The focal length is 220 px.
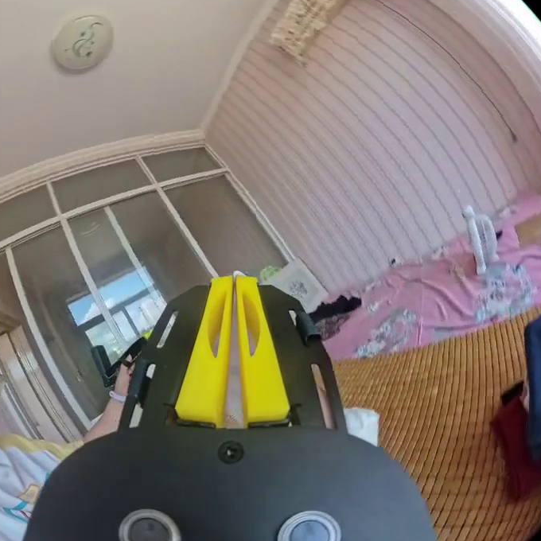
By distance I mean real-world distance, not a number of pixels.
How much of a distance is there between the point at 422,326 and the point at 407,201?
1.037 m

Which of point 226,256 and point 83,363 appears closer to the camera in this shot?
point 83,363

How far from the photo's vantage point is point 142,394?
5.6 centimetres

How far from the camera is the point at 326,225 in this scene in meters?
1.987

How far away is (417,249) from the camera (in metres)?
1.591

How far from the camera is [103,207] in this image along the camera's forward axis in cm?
155.5

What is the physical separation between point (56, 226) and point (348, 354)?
2.361 meters

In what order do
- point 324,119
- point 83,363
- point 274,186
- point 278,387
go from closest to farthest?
point 278,387, point 83,363, point 324,119, point 274,186

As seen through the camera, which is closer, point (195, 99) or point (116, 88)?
point (116, 88)

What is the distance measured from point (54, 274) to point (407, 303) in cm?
248.8

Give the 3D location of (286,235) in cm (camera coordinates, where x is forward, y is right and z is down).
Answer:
(227.2, 16.2, -35.8)

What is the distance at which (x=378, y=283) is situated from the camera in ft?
5.555

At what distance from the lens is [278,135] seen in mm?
1877

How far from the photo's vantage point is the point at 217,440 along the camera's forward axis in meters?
0.044

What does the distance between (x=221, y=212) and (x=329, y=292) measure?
4.538 feet

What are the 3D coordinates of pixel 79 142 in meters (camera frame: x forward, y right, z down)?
(1.385, -1.720, -1.257)

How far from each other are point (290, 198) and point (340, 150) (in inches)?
25.51

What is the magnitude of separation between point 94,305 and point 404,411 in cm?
195.1

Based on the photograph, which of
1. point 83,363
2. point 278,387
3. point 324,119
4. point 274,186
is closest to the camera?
point 278,387

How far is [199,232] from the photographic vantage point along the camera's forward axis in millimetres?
2119

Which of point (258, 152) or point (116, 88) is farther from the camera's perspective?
point (258, 152)

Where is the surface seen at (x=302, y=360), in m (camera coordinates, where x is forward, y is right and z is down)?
(0.074, 0.012, 0.030)

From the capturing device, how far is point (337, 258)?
203.4cm
